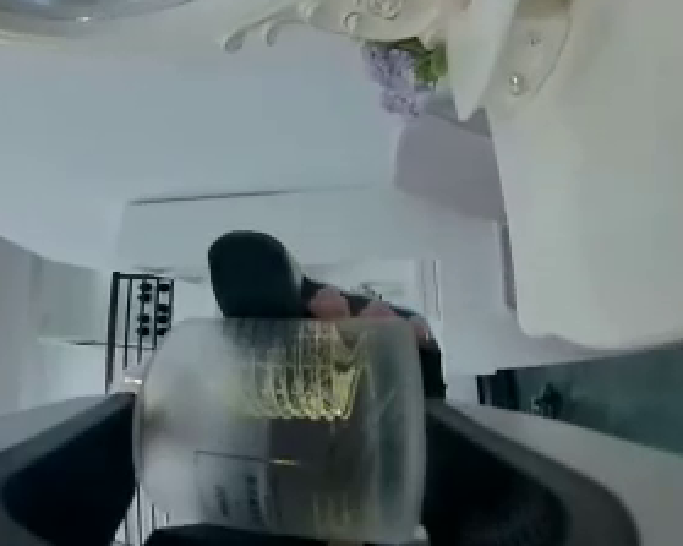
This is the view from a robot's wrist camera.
what's the real distance pixel (419, 40) to pixel (539, 319)
A. 924 mm
B. 423 mm
Answer: B. 423 mm
Which is farther out, pixel (28, 15) or pixel (62, 434)?
A. pixel (62, 434)
B. pixel (28, 15)
Answer: B. pixel (28, 15)
How far away does pixel (539, 319) sit from the point where this was shot?
A. 489 mm
B. 838 mm
C. 167 mm
D. 286 mm
Answer: A. 489 mm
Tell me the distance from the viewpoint to pixel (184, 290).
A. 3287 mm
B. 1554 mm
C. 14707 mm
D. 6952 mm
Answer: A. 3287 mm
